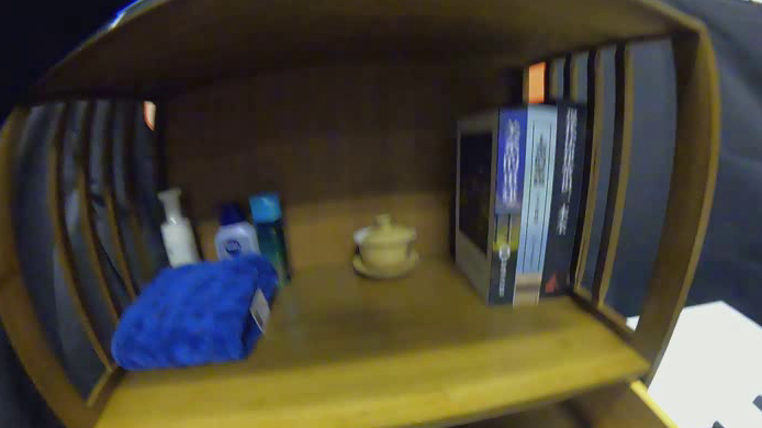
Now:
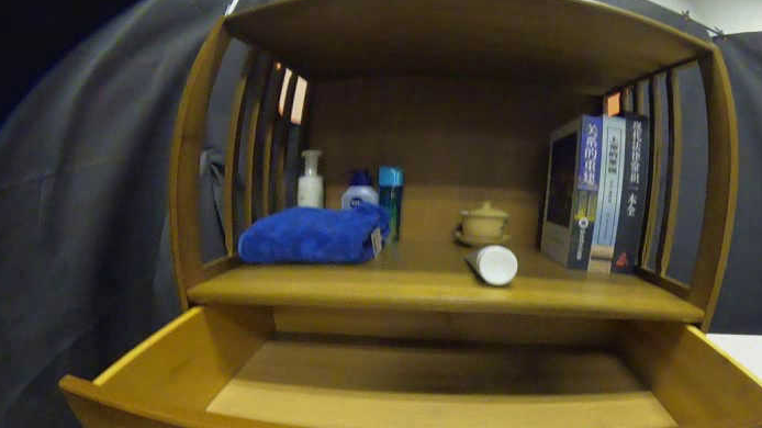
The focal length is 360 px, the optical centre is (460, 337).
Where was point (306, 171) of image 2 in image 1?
[168, 218]
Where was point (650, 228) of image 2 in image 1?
[586, 241]
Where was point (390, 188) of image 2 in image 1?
[267, 223]
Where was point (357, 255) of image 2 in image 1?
[239, 353]
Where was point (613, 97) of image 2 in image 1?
[536, 69]
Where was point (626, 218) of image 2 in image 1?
[556, 238]
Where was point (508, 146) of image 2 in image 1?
[404, 141]
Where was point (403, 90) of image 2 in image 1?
[268, 90]
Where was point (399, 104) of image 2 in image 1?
[264, 109]
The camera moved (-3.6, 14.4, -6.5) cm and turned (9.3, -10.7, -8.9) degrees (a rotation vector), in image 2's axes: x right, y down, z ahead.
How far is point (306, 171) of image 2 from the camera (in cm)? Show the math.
In image 1: (168, 218)
Lens distortion: too large to triangulate
Estimated depth ≈ 51.6 cm
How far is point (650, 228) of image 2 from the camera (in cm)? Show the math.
In image 1: (586, 241)
Lens distortion: too large to triangulate
Estimated depth ≈ 43.1 cm
